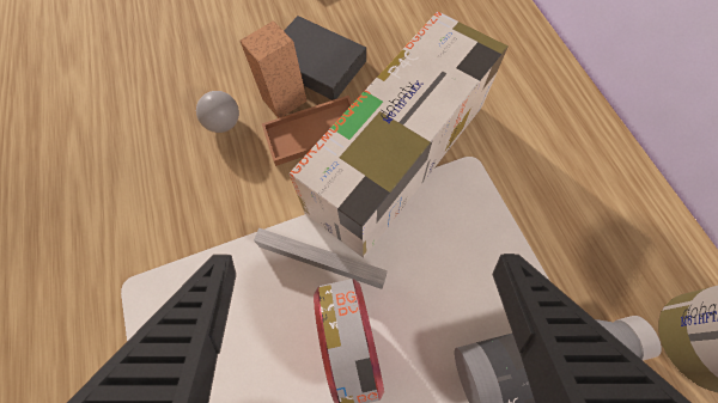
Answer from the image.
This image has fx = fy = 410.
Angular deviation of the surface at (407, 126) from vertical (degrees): 90
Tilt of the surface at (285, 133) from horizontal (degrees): 0
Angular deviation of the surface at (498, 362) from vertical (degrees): 70
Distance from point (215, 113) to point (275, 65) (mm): 79
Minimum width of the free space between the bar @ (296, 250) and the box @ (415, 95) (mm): 9
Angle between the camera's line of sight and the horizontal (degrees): 68
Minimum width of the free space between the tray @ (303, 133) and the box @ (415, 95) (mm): 7
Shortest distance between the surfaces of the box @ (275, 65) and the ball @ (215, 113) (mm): 27
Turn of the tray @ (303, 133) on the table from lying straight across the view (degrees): 20
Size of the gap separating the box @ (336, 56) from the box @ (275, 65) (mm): 4
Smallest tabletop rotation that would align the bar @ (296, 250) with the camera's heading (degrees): 69
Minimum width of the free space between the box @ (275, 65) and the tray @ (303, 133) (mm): 6
